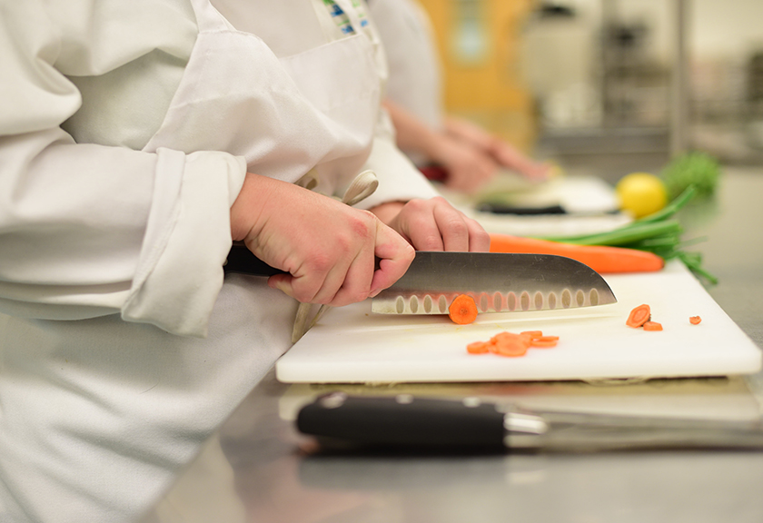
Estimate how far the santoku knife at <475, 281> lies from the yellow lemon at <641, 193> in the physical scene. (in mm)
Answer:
560 millimeters
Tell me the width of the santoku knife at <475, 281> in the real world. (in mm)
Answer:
39 millimeters
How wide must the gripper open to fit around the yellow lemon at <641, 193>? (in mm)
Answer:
56 millimeters
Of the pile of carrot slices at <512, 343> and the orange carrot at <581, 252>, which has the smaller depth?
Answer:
The pile of carrot slices
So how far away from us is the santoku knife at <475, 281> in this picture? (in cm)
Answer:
68 centimeters
